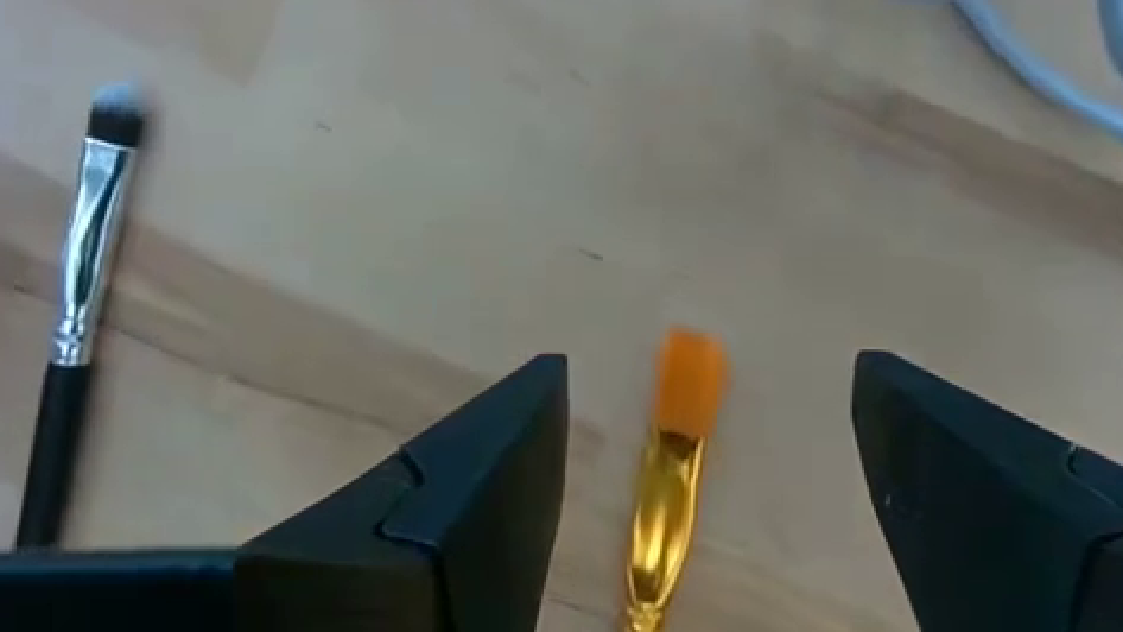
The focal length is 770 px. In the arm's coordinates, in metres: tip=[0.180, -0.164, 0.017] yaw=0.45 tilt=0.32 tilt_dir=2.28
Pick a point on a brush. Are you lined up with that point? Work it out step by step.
Brush: at (694, 362)
Going straight down, the gripper lands at: (726, 353)
Offset right in the picture ≈ -0.005 m
Offset up in the picture ≈ -0.001 m
Picture right, in the arm's axes = (cos(yaw), sin(yaw)) = (cos(0.45), sin(0.45)) = (0.900, 0.435)
Picture up, in the arm's axes = (-sin(yaw), cos(yaw)) = (-0.435, 0.900)
Move = offset right × picture right + offset up × picture up = -0.005 × (0.900, 0.435) + (-0.001) × (-0.435, 0.900) = (-0.004, -0.003) m
Target = tip + move = (0.180, -0.164) + (-0.004, -0.003) = (0.176, -0.167) m
Length of the move = √((-0.004)² + (-0.003)²) = 0.005 m
Lined up (within 0.02 m)? 0.005 < 0.02, so yes
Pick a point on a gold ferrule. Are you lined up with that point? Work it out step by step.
Gold ferrule: at (673, 452)
Going straight down, the gripper lands at: (726, 353)
Offset right in the picture ≈ -0.010 m
Offset up in the picture ≈ -0.018 m
Picture right, in the arm's axes = (cos(yaw), sin(yaw)) = (cos(0.45), sin(0.45)) = (0.900, 0.435)
Picture up, in the arm's axes = (-sin(yaw), cos(yaw)) = (-0.435, 0.900)
Move = offset right × picture right + offset up × picture up = -0.010 × (0.900, 0.435) + (-0.018) × (-0.435, 0.900) = (-0.001, -0.021) m
Target = tip + move = (0.180, -0.164) + (-0.001, -0.021) = (0.179, -0.185) m
Length of the move = √((-0.001)² + (-0.021)²) = 0.021 m
Lined up (within 0.02 m)? 0.021 ≥ 0.02, so no
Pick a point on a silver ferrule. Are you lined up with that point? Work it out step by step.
Silver ferrule: at (93, 234)
Going straight down, the gripper lands at: (726, 353)
Offset right in the picture ≈ -0.115 m
Offset up in the picture ≈ 0.021 m
Picture right, in the arm's axes = (cos(yaw), sin(yaw)) = (cos(0.45), sin(0.45)) = (0.900, 0.435)
Picture up, in the arm's axes = (-sin(yaw), cos(yaw)) = (-0.435, 0.900)
Move = offset right × picture right + offset up × picture up = -0.115 × (0.900, 0.435) + 0.021 × (-0.435, 0.900) = (-0.113, -0.031) m
Target = tip + move = (0.180, -0.164) + (-0.113, -0.031) = (0.067, -0.195) m
Length of the move = √((-0.113)² + (-0.031)²) = 0.117 m
Lined up (within 0.02 m)? 0.117 ≥ 0.02, so no
